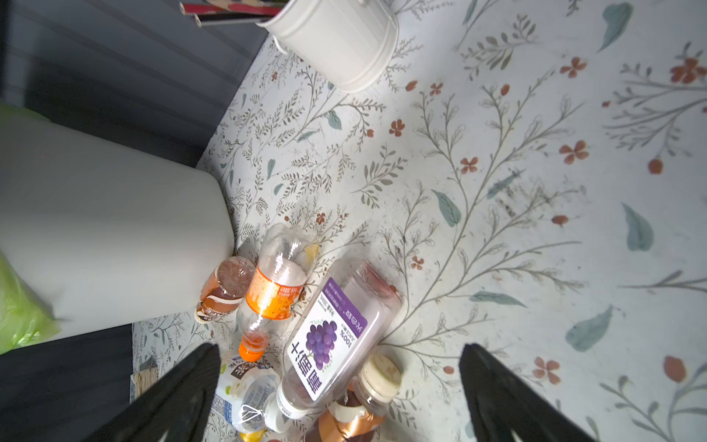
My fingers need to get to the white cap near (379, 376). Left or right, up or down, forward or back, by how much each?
right by 3 cm; down by 11 cm; forward by 6 cm
